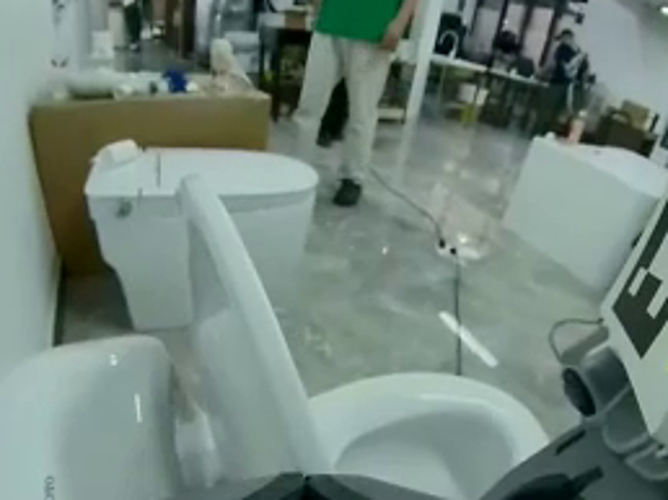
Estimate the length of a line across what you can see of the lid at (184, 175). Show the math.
Actual size ~ 64.6 cm
Edge pixels: (92, 172), (317, 181)
Size in pixels = sqrt((317 - 92)**2 + (181 - 172)**2) = 225 px
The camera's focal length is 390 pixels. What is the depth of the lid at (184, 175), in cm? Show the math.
Distance = focal length * actual size / size in pixels = 390 * 64.6 / 225 = 112.0 cm
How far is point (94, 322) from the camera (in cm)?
119.7
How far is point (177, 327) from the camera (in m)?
1.22
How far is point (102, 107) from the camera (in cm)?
109.3
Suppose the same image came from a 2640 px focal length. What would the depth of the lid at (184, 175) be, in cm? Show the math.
Distance = focal length * actual size / size in pixels = 2640 * 64.6 / 225 = 758.0 cm
